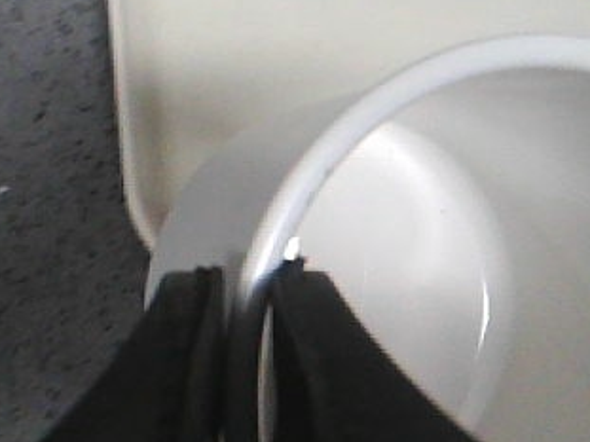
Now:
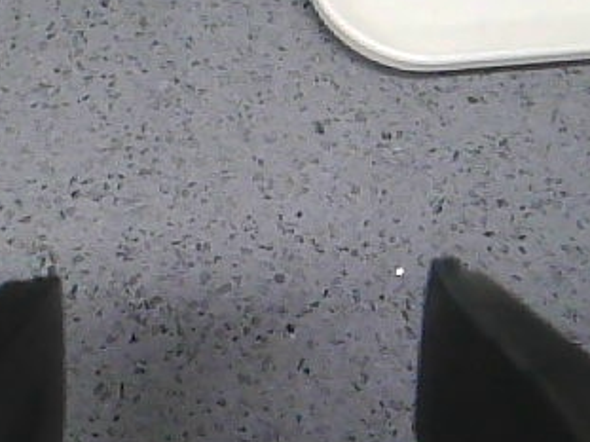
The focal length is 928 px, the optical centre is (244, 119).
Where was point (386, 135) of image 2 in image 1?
hidden
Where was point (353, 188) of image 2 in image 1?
hidden
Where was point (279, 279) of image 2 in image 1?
out of view
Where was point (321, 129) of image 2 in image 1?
hidden
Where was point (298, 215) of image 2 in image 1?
out of view
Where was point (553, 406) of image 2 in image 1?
on the gripper
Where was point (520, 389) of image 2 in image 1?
on the gripper
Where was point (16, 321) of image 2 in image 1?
on the gripper
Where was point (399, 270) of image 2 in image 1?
out of view
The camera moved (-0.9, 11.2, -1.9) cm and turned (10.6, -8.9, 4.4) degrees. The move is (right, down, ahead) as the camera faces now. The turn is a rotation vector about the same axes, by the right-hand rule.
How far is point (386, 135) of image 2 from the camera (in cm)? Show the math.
Same point in image 1: hidden, so can't triangulate
Estimated depth ≈ 27.2 cm
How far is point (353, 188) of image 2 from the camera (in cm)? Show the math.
Same point in image 1: hidden, so can't triangulate
Estimated depth ≈ 26.3 cm
